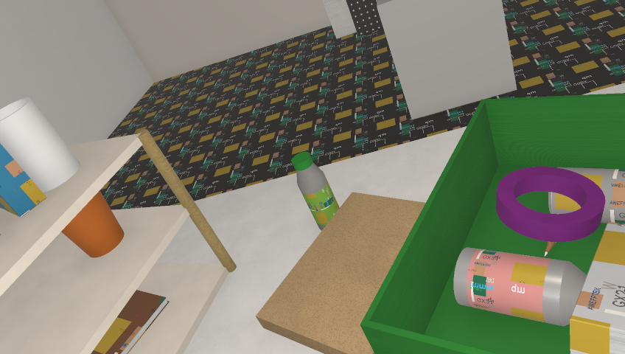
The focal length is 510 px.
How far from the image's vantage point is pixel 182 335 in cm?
73.3

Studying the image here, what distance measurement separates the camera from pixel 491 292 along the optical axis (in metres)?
0.547

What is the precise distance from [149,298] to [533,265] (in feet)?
1.894

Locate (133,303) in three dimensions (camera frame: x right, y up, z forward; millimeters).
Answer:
(-290, -204, 818)

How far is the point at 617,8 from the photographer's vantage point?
2.256 m

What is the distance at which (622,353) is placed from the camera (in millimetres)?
407

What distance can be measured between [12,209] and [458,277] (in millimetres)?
530

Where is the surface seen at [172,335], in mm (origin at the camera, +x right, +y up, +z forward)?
(-204, -232, 740)

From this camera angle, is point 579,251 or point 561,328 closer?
point 561,328

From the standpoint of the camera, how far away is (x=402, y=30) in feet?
6.329

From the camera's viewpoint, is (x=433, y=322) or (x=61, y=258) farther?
(x=61, y=258)

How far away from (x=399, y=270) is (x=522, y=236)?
21.8cm

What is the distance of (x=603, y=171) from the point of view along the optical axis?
60.5cm

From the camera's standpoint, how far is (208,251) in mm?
895

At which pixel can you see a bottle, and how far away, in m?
(315, 189), 0.767 m

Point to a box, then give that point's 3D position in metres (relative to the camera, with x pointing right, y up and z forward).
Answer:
[341,275], at (0.040, -0.134, 0.688)

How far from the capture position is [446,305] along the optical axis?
24.31 inches

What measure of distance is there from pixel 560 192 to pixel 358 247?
0.270 m

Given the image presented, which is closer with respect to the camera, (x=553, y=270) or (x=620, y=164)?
(x=553, y=270)
